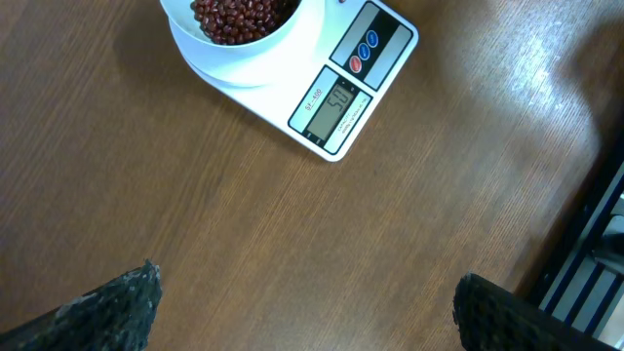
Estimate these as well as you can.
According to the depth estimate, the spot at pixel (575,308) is 11.5 inches from the camera.
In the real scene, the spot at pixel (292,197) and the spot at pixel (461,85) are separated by 8.0 inches, point to point.
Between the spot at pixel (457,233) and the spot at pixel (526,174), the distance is 3.6 inches.
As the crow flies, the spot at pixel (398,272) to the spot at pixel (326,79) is 7.9 inches.
